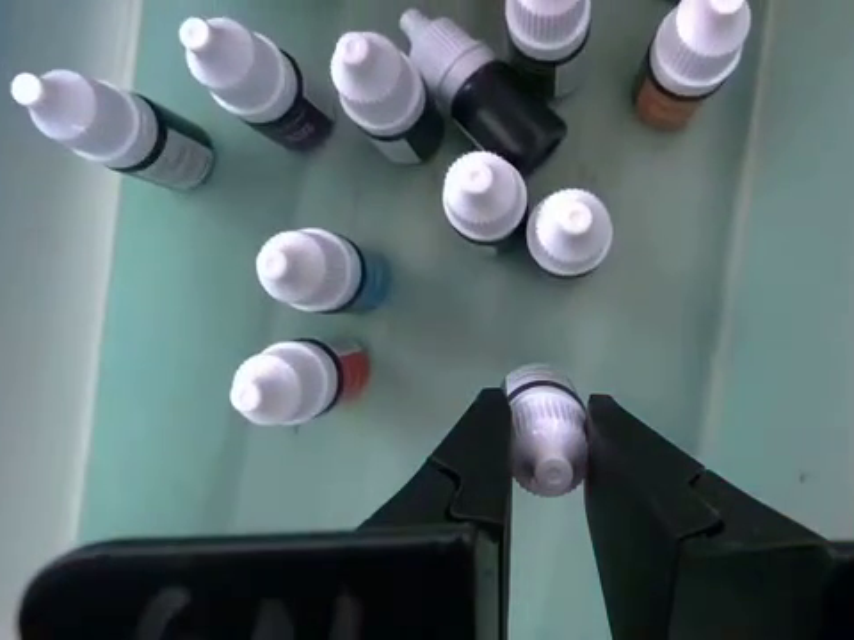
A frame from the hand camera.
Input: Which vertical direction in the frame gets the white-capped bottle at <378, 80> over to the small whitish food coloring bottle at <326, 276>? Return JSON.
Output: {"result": "down"}
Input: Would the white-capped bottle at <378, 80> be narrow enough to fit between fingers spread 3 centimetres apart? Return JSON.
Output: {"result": true}
